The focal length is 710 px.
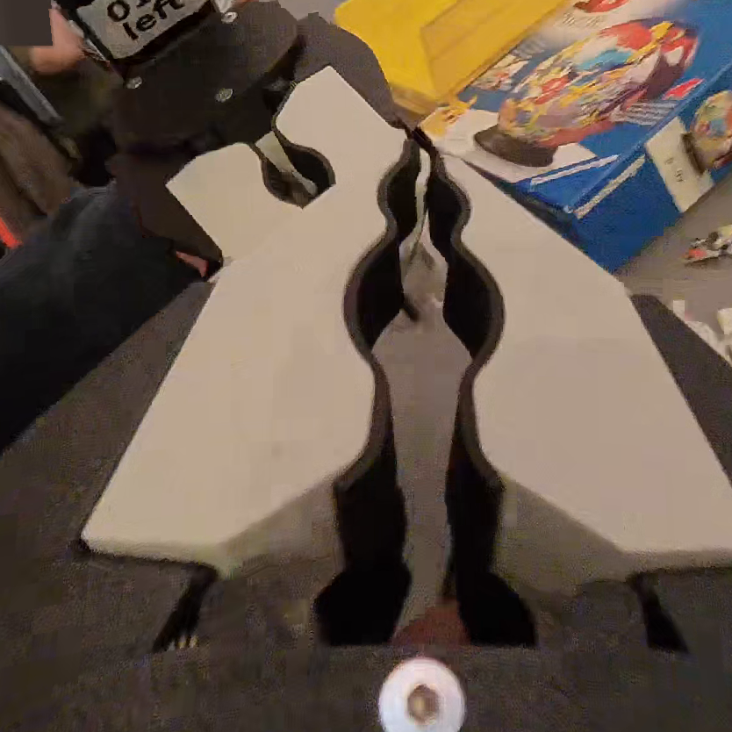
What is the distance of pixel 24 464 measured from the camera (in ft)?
0.254

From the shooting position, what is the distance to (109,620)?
0.066 meters

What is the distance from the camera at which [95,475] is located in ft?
0.249

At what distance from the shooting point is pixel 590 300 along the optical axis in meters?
0.091

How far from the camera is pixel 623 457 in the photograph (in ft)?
0.242

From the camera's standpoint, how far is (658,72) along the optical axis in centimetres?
33.2

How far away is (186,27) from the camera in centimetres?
24.3
